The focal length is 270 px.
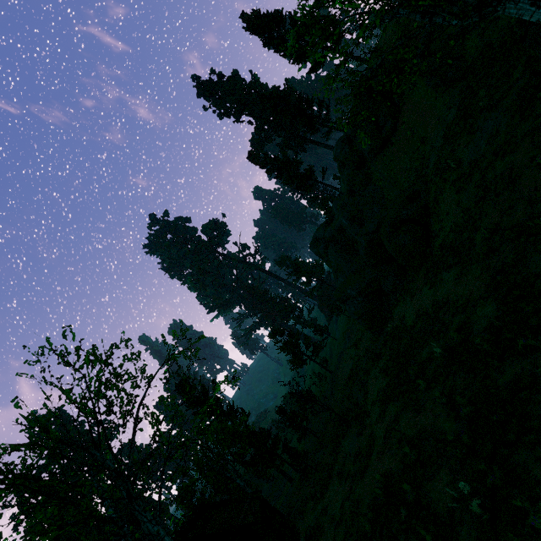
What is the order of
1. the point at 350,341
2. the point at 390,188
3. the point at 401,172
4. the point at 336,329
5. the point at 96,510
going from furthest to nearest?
the point at 336,329
the point at 350,341
the point at 390,188
the point at 401,172
the point at 96,510

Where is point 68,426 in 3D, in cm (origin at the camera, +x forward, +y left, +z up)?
(6944, 5197, -4004)

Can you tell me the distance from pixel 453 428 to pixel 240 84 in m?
63.3

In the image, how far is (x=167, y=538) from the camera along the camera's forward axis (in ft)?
37.9

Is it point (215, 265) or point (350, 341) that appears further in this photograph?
point (215, 265)

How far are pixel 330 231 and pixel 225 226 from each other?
39.4m

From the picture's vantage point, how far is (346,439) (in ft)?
70.2

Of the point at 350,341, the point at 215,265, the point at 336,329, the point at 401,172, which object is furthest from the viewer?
the point at 215,265

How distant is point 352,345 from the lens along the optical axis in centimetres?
3422

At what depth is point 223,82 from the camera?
57688 mm

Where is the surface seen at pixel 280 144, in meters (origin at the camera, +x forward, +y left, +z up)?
(59.97, -2.16, 27.83)

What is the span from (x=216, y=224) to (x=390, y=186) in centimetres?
5016

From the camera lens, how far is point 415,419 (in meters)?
10.5

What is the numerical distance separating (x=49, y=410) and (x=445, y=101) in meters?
30.6

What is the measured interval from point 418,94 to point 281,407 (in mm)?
35829

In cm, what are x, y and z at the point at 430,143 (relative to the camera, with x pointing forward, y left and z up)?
(2042, -1209, 960)

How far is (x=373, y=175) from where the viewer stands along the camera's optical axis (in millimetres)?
29016

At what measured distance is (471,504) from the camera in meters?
5.50

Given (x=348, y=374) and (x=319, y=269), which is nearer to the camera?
(x=348, y=374)

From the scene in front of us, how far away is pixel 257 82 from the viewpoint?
5447 cm

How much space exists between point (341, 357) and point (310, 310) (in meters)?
30.0

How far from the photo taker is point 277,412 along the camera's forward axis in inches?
1371
